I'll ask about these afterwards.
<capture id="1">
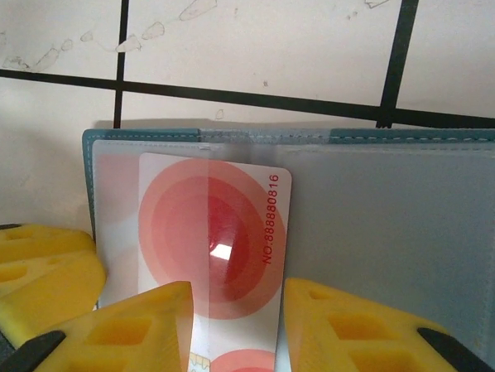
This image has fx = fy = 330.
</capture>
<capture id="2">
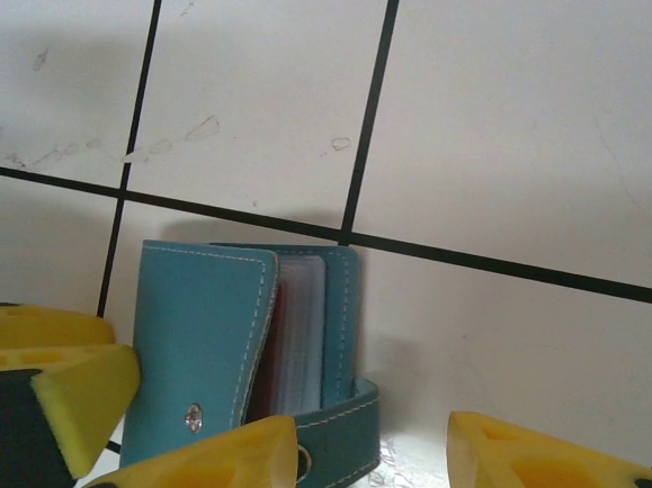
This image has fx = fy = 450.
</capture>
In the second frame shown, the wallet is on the left.
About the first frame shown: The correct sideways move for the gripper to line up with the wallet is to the right.
